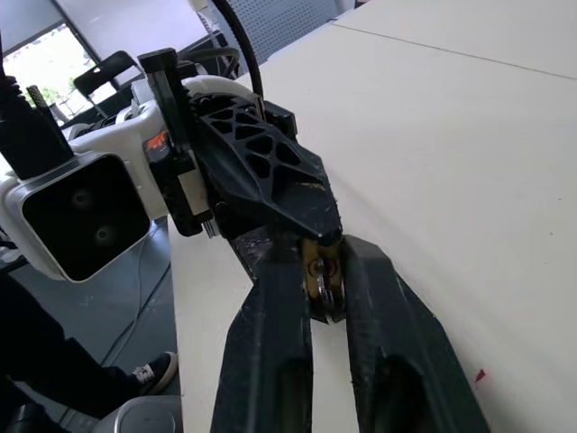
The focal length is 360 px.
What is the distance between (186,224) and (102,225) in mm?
31

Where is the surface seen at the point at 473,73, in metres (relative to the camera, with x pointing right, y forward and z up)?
(0.183, 0.342, 0.138)

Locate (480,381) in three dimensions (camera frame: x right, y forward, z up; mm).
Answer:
(92, 166, -78)

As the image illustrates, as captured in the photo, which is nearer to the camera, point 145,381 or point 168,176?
point 168,176

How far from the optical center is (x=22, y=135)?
11.5cm

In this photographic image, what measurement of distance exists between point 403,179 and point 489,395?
6.45 inches

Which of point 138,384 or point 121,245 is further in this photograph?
point 138,384

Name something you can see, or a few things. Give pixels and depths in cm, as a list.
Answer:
- key (326, 290): 8.8 cm

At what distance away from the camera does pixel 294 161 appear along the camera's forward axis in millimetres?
97

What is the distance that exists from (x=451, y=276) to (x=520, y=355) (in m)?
0.054

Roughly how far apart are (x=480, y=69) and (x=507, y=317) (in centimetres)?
26.3

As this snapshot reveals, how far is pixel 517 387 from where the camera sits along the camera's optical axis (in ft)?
0.519

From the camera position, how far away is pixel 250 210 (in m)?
0.092

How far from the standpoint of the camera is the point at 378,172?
0.984ft

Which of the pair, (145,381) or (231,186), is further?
(145,381)

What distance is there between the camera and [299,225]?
0.079 metres

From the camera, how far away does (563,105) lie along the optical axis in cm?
26.2

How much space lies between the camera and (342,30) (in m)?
0.602
